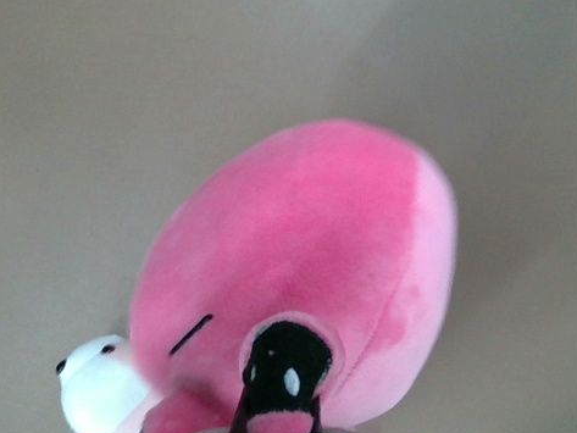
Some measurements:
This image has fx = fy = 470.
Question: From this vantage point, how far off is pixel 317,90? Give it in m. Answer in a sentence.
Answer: The image puts pixel 317,90 at a depth of 0.47m.

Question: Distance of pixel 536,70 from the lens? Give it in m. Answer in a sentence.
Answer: Relative to the camera, pixel 536,70 sits at a depth of 0.45m.

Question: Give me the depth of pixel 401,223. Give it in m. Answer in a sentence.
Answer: Pixel 401,223 sits 0.21m from the camera.

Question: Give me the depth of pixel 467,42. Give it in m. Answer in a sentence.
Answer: The camera depth at pixel 467,42 is 0.45m.

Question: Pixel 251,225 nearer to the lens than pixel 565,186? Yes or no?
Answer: Yes.

